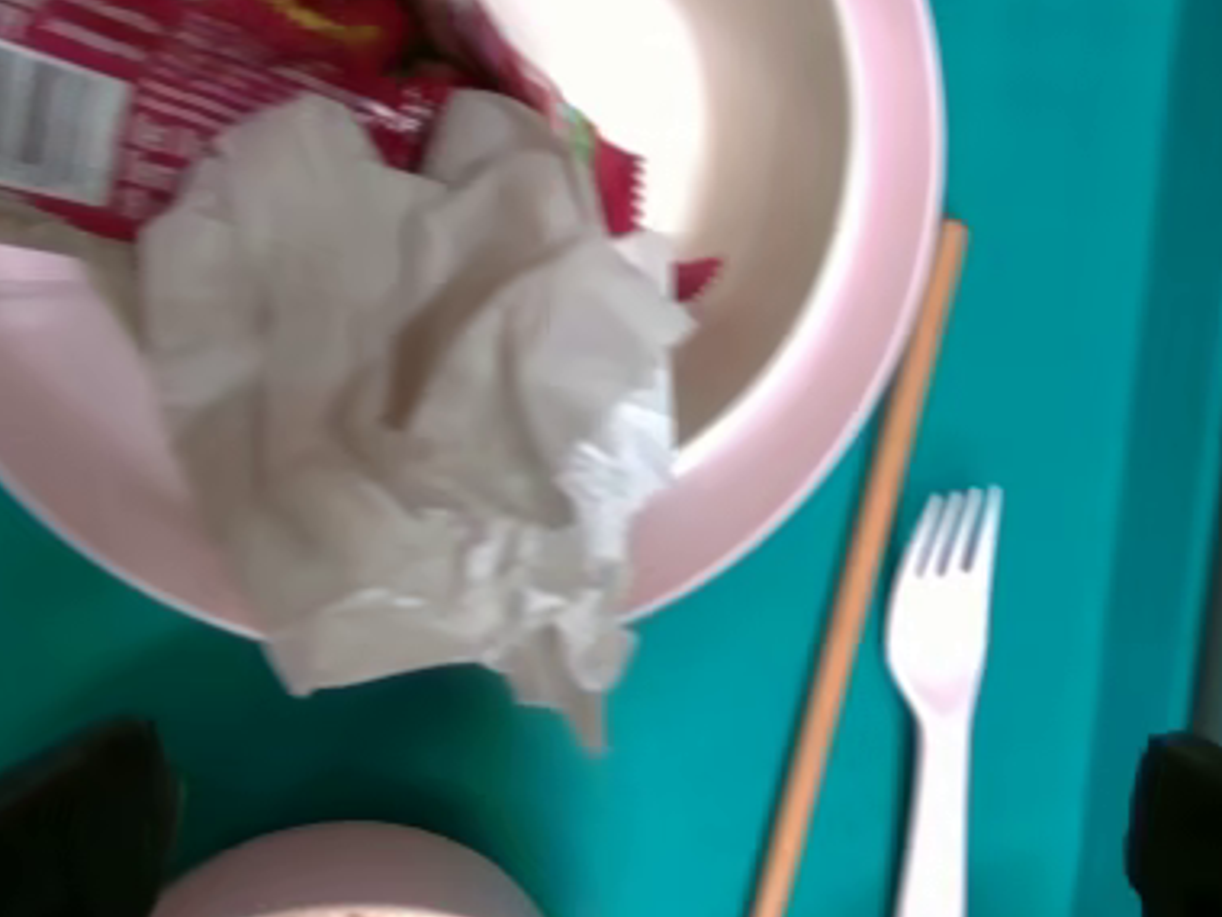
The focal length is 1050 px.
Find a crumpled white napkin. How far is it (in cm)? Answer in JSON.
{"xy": [432, 381], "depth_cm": 12.5}
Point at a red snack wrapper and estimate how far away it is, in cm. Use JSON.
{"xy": [46, 14], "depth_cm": 11.9}
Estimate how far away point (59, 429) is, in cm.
17.9
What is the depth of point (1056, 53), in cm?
22.7
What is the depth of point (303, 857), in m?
0.199
